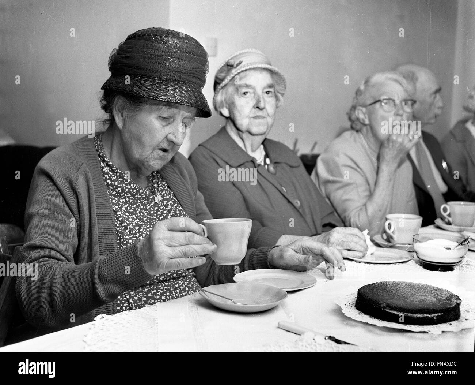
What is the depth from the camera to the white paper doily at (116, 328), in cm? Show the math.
Edges: (85, 335), (157, 335)
Real size across the view ~ 14.1 cm
Size in pixels = 157 - 85 = 72 px
Focal length ~ 470 px
Depth = focal length * real size / size in pixels = 470 * 14.1 / 72 = 92.0 cm
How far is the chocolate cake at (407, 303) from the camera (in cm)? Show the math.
Edges: (355, 298), (460, 308)
Real size across the view ~ 21.4 cm
Size in pixels = sqrt((460 - 355)**2 + (308 - 298)**2) = 105 px
Depth = focal length * real size / size in pixels = 470 * 21.4 / 105 = 95.8 cm
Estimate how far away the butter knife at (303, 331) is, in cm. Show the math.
Edges: (279, 321), (352, 345)
Real size across the view ~ 15.1 cm
Size in pixels = sqrt((352 - 279)**2 + (345 - 321)**2) = 77 px
Depth = focal length * real size / size in pixels = 470 * 15.1 / 77 = 92.2 cm
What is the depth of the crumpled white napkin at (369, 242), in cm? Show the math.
Edges: (366, 229), (370, 255)
Real size across the view ~ 9.3 cm
Size in pixels = sqrt((370 - 366)**2 + (255 - 229)**2) = 26 px
Depth = focal length * real size / size in pixels = 470 * 9.3 / 26 = 168.1 cm
